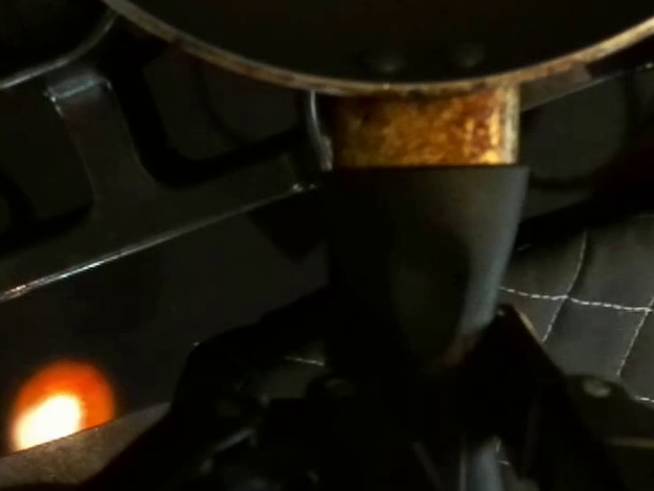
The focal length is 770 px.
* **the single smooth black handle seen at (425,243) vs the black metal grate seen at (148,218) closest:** single smooth black handle
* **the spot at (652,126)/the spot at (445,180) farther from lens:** spot at (652,126)
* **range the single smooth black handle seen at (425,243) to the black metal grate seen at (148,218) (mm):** 121
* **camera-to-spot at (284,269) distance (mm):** 284
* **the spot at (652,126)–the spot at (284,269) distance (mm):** 136
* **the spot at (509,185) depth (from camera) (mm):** 159
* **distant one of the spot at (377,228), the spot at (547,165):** spot at (547,165)
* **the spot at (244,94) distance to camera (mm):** 273
